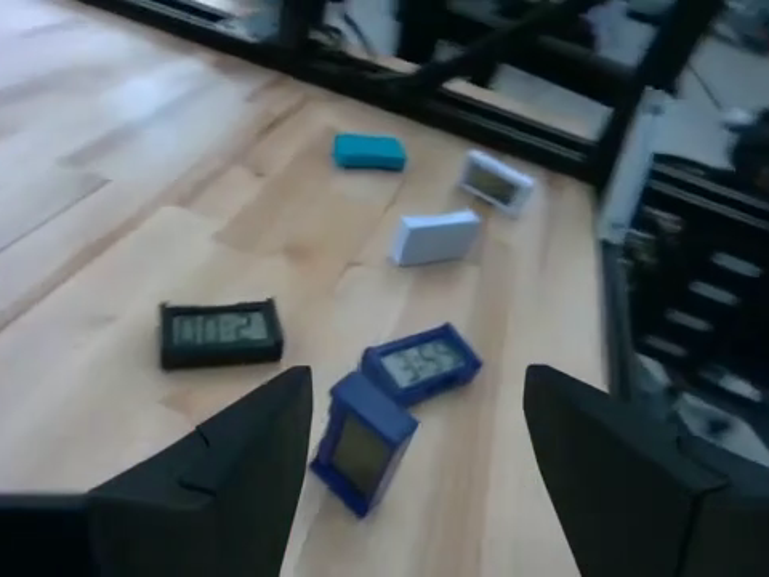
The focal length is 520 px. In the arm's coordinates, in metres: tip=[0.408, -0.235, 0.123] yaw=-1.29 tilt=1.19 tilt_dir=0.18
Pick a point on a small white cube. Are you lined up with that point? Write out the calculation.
Small white cube: at (436, 238)
Spot straight below the gripper: below the image
Gap right in the image ≈ 0.063 m
Gap up in the image ≈ 0.224 m
Image right, in the arm's axes = (cos(yaw), sin(yaw)) = (cos(-1.29), sin(-1.29)) = (0.277, -0.961)
Image up, in the arm's axes = (-sin(yaw), cos(yaw)) = (0.961, 0.277)
Move = gap right × image right + gap up × image up = 0.063 × (0.277, -0.961) + 0.224 × (0.961, 0.277) = (0.233, 0.002) m
New position = tip + move = (0.408, -0.235) + (0.233, 0.002) = (0.641, -0.233) m
Length of the move = √(0.233² + 0.002²) = 0.233 m
Lined up (within 0.02 m)? 0.233 ≥ 0.02, so no
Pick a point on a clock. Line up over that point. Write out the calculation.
Clock: at (425, 363)
Spot straight below the gripper: below the image
Gap right in the image ≈ 0.051 m
Gap up in the image ≈ 0.119 m
Image right, in the arm's axes = (cos(yaw), sin(yaw)) = (cos(-1.29), sin(-1.29)) = (0.277, -0.961)
Image up, in the arm's axes = (-sin(yaw), cos(yaw)) = (0.961, 0.277)
Move = gap right × image right + gap up × image up = 0.051 × (0.277, -0.961) + 0.119 × (0.961, 0.277) = (0.128, -0.016) m
New position = tip + move = (0.408, -0.235) + (0.128, -0.016) = (0.536, -0.251) m
Length of the move = √(0.128² + (-0.016)²) = 0.129 m
Lined up to begin with (within 0.02 m)? 0.129 ≥ 0.02, so no
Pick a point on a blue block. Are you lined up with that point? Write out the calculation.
Blue block: at (364, 151)
Spot straight below the gripper: below the image
Gap right in the image ≈ 0.011 m
Gap up in the image ≈ 0.344 m
Image right, in the arm's axes = (cos(yaw), sin(yaw)) = (cos(-1.29), sin(-1.29)) = (0.277, -0.961)
Image up, in the arm's axes = (-sin(yaw), cos(yaw)) = (0.961, 0.277)
Move = gap right × image right + gap up × image up = 0.011 × (0.277, -0.961) + 0.344 × (0.961, 0.277) = (0.334, 0.085) m
New position = tip + move = (0.408, -0.235) + (0.334, 0.085) = (0.742, -0.150) m
Length of the move = √(0.334² + 0.085²) = 0.345 m
Lined up (within 0.02 m)? 0.345 ≥ 0.02, so no
